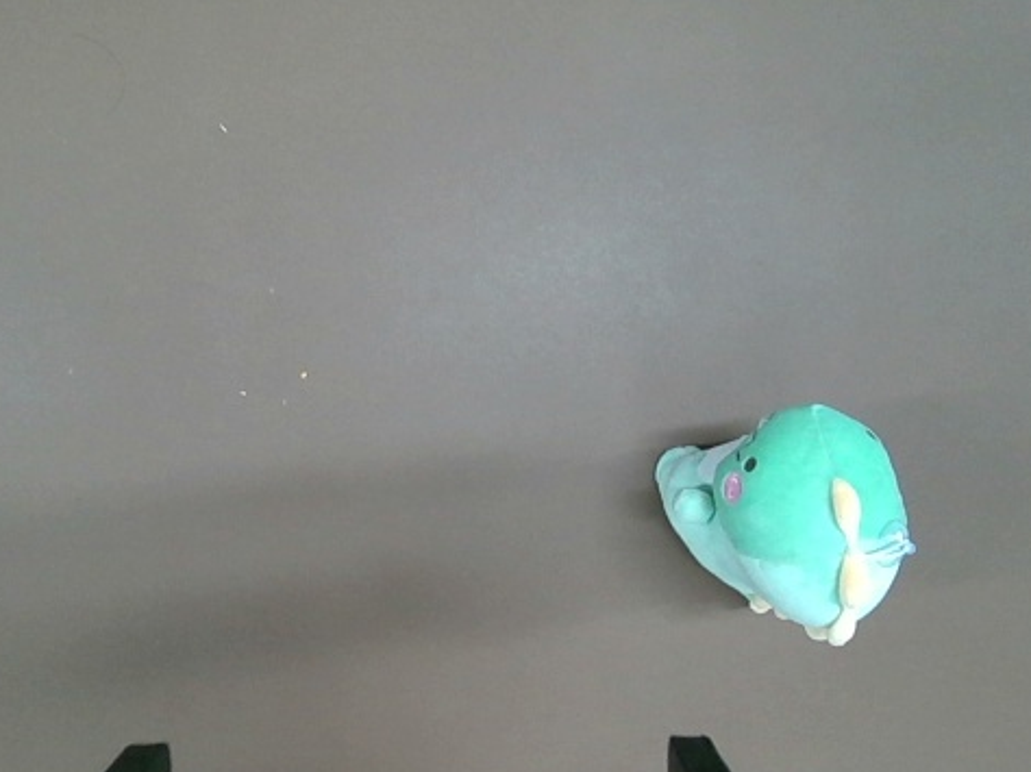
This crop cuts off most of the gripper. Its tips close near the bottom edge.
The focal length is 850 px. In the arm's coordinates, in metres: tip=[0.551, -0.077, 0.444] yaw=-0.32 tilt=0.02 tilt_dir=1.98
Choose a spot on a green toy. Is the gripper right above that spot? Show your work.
Green toy: at (788, 509)
Where the gripper would land: (466, 471)
Gap right in the picture ≈ 0.170 m
Gap up in the picture ≈ -0.001 m
Picture right, in the arm's axes = (cos(yaw), sin(yaw)) = (cos(-0.32), sin(-0.32)) = (0.949, -0.315)
Picture up, in the arm's axes = (-sin(yaw), cos(yaw)) = (0.315, 0.949)
Move = gap right × picture right + gap up × picture up = 0.170 × (0.949, -0.315) + (-0.001) × (0.315, 0.949) = (0.161, -0.054) m
Goal = tip + move = (0.551, -0.077) + (0.161, -0.054) = (0.712, -0.131) m
Distance to move = √(0.161² + (-0.054)²) = 0.170 m
Lined up (within 0.02 m)? 0.170 ≥ 0.02, so no
